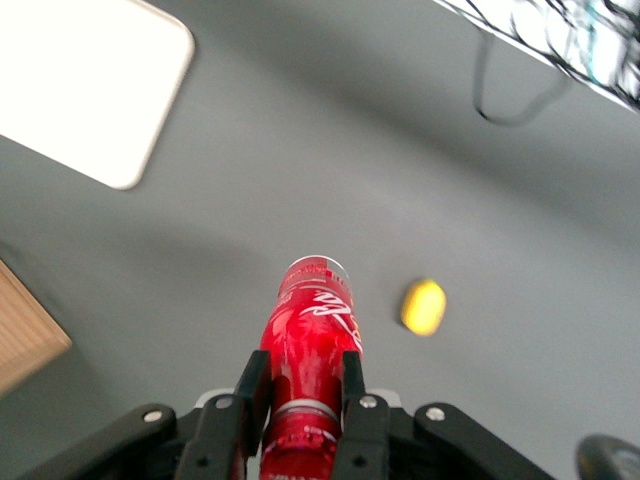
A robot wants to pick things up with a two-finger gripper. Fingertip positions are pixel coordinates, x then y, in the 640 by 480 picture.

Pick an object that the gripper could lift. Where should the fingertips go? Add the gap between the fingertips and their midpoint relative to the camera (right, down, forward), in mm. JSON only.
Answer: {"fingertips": [[406, 285], [438, 324]], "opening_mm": 88, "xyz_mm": [159, 105, 625]}

